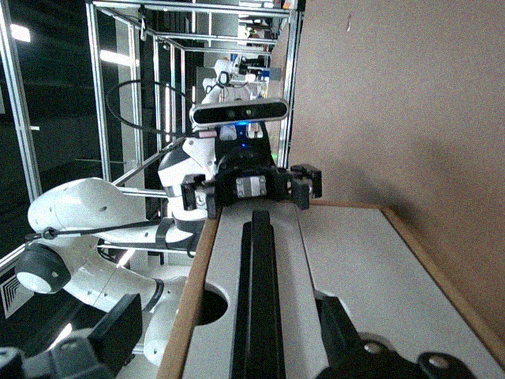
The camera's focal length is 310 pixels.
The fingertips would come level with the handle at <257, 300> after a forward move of 0.4 inches.
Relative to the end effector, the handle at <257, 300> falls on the right.
